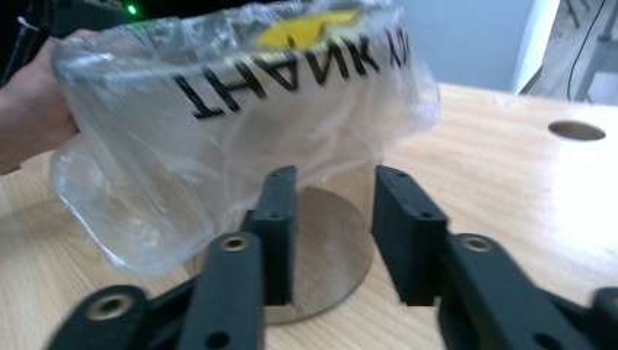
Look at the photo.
The z-distance from the camera to the spot at pixel 455,47 is 160.4 centimeters.
The straight-line distance between the spot at pixel 586,89 and the spot at pixel 455,47 is 60.8 centimeters.
Relative to the bag at 241,123, the spot at pixel 449,165 is further back by 20.4 centimeters.
The spot at pixel 249,267 lies at roughly 6.1 centimeters from the camera.
Depth-wise, of the spot at pixel 484,34 and the spot at pixel 293,117, the nearer is the spot at pixel 293,117.
